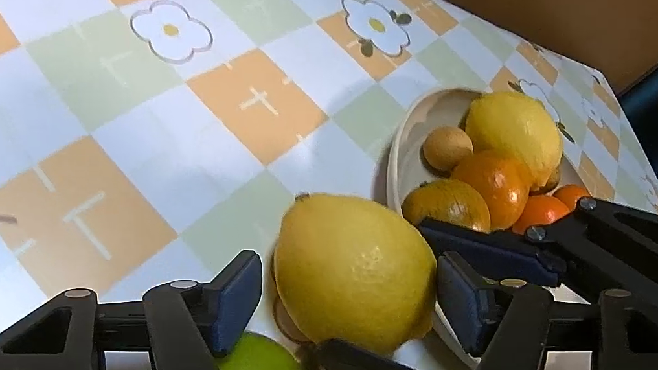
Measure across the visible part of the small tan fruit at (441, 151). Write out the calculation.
Real size ≈ 2.7 cm
Edges: (427, 164), (464, 132)
Apparent size = √((464 - 427)² + (164 - 132)²) = 49 px
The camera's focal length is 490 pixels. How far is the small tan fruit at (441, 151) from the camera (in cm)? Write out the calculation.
Distance from the camera = focal length · real size / apparent size = 490 · 2.7 / 49 = 27.0 cm
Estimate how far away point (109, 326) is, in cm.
9.0
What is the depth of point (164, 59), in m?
0.21
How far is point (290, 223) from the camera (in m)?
0.16
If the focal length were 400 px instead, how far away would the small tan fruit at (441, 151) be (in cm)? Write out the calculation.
Distance from the camera = focal length · real size / apparent size = 400 · 2.7 / 49 = 22.0 cm
